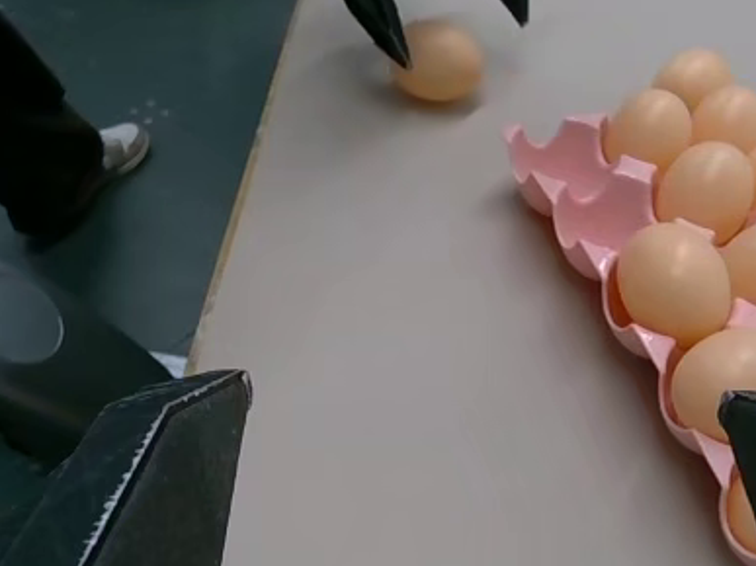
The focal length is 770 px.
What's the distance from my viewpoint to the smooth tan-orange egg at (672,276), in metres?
0.283 m.
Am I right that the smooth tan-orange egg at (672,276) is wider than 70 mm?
no
